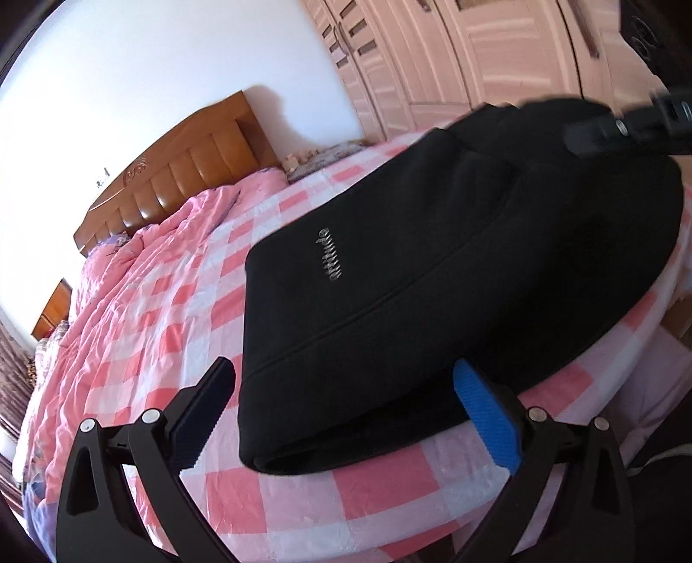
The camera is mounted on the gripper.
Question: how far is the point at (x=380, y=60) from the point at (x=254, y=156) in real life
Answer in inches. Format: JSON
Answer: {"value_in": 37.3}

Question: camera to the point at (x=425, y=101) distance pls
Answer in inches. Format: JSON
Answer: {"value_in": 32.3}

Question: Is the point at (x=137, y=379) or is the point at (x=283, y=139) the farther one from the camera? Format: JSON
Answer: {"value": "point at (x=283, y=139)"}

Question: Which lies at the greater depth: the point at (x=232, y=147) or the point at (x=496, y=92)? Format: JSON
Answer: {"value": "point at (x=232, y=147)"}

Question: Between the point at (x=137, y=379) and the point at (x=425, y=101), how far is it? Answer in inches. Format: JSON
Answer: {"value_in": 45.9}

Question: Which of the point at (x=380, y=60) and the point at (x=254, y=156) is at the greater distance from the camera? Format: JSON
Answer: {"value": "point at (x=254, y=156)"}

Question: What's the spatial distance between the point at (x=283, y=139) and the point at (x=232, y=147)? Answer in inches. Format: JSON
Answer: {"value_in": 14.5}

